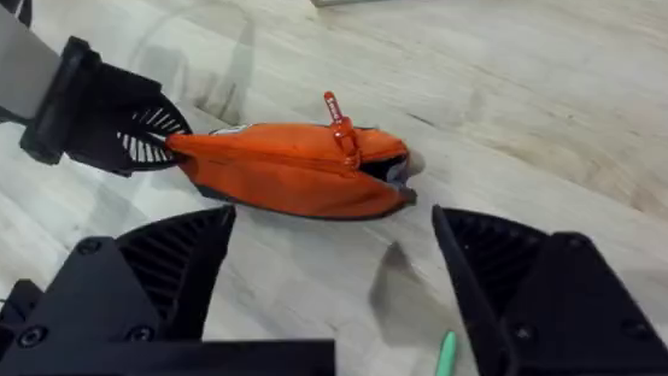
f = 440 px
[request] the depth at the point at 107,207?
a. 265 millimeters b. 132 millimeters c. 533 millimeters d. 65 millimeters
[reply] c
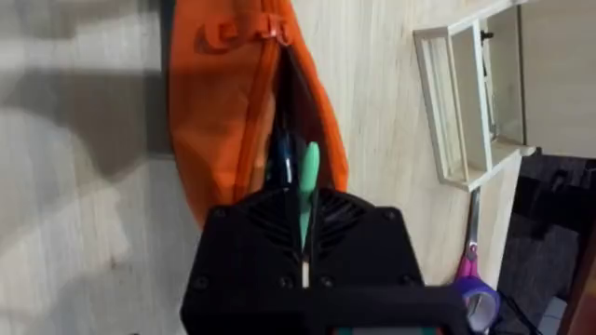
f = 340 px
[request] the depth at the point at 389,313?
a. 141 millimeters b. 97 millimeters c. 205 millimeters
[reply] b
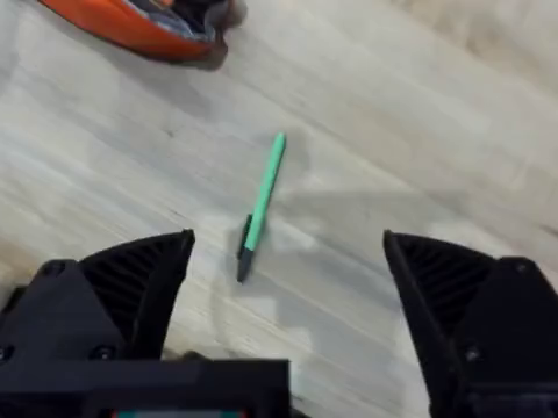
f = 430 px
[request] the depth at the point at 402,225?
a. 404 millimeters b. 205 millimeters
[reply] a
